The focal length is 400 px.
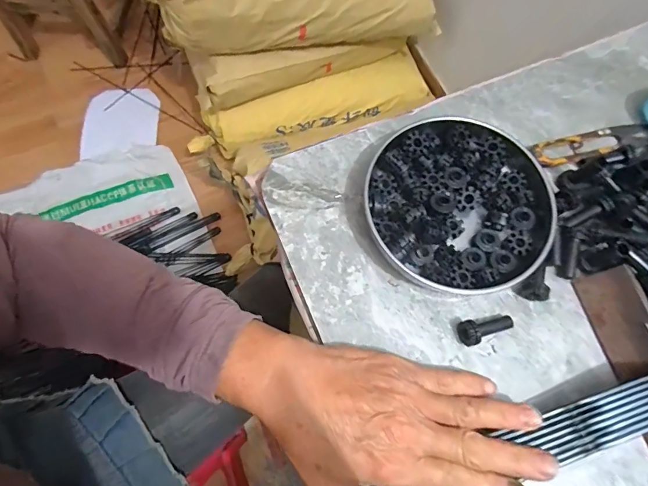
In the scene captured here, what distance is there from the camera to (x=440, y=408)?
0.830ft

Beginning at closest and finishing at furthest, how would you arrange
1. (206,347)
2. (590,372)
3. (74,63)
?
(206,347) < (590,372) < (74,63)

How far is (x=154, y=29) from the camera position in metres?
1.42

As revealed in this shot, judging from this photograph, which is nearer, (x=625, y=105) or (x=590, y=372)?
(x=590, y=372)

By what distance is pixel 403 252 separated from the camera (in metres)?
0.29

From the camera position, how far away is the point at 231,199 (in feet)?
3.94

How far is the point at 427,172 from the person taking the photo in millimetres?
320

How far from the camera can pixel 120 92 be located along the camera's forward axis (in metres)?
1.36

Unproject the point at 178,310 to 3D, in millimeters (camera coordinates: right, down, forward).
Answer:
(-92, 43, 256)

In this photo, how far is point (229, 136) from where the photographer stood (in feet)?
3.98

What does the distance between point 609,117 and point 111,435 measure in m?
0.55

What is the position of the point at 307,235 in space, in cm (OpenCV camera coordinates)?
(-1.3, -0.6, 31.6)

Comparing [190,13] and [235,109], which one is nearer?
[190,13]

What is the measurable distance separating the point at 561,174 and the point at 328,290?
8.55 inches

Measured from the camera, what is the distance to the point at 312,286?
30.4 centimetres

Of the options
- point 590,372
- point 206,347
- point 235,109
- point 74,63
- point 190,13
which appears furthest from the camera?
point 74,63

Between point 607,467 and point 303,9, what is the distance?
0.92 metres

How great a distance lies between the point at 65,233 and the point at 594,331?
0.39 metres

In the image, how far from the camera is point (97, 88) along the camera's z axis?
1.40m

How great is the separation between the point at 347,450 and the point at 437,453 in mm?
52

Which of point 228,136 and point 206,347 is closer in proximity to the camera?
point 206,347

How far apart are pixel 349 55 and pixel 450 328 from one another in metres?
0.96

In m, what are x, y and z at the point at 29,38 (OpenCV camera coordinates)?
(-1.050, -0.731, 1.438)
